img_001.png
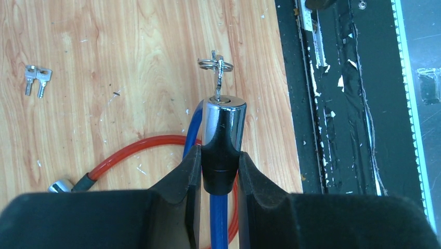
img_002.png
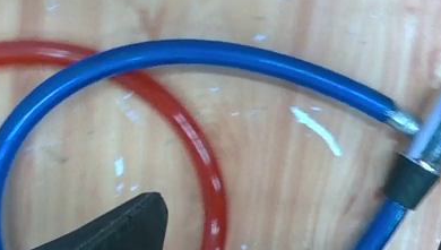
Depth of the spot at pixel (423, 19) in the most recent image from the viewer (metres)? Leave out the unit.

0.236

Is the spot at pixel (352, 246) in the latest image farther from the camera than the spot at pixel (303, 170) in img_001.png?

No

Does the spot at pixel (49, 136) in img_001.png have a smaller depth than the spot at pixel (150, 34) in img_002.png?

No

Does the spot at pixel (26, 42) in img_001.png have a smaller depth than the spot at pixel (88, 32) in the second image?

No

